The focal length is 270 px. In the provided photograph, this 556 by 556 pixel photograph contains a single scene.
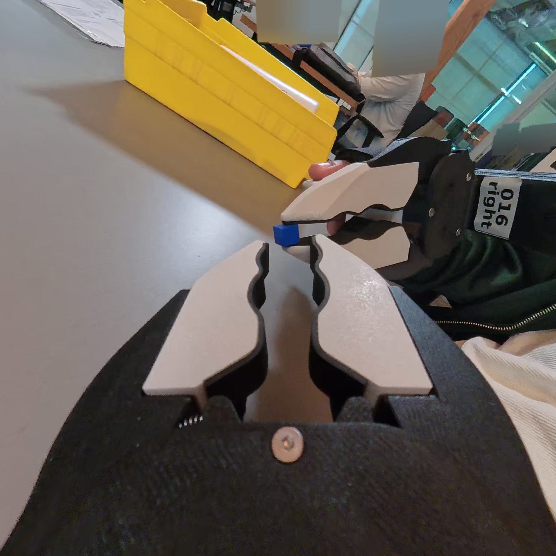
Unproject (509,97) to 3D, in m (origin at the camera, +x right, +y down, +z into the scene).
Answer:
(4.126, -3.242, 4.334)

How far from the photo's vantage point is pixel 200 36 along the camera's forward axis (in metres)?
0.286

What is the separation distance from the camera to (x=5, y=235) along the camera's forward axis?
0.536 ft

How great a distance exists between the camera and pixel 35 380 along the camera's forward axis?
0.133 m

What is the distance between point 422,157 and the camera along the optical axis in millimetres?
155

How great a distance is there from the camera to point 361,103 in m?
1.473

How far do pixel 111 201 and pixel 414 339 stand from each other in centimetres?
23.4

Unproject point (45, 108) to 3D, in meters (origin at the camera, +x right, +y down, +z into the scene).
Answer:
(-0.208, -0.155, 0.244)

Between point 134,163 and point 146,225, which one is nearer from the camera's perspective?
point 146,225

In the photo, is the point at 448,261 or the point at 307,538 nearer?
the point at 307,538

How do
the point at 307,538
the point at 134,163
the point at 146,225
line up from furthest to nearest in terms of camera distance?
the point at 134,163 > the point at 146,225 > the point at 307,538

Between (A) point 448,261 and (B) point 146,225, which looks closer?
(B) point 146,225

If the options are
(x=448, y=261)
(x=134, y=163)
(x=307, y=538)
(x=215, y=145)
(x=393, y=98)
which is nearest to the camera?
(x=307, y=538)

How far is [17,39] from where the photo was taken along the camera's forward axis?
0.286m

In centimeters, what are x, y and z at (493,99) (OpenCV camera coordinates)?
(399.8, -332.6, 452.4)

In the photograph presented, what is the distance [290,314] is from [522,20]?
21.225 ft

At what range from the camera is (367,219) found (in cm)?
19.1

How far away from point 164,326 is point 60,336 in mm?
102

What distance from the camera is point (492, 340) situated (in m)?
0.313

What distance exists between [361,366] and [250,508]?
0.037m

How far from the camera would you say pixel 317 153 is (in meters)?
0.346

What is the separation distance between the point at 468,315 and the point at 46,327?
1.307 feet

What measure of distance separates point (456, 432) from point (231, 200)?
0.286 metres
